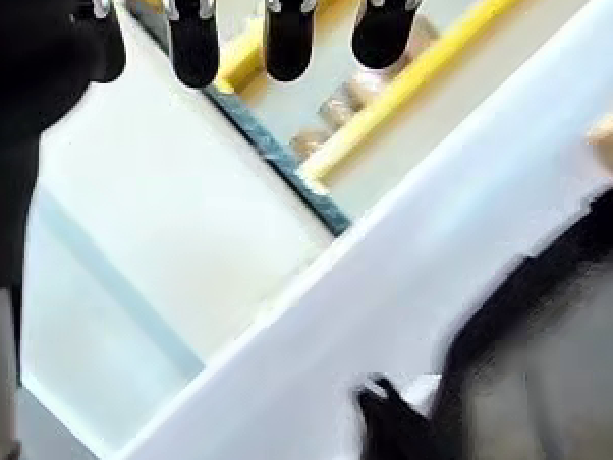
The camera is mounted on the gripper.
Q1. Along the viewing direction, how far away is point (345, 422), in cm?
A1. 35.9

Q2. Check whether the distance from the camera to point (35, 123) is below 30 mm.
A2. nope

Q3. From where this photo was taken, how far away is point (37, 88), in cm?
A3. 5.6

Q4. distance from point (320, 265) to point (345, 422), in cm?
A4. 8.5

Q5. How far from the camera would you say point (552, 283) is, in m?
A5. 0.309

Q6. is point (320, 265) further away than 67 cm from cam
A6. nope

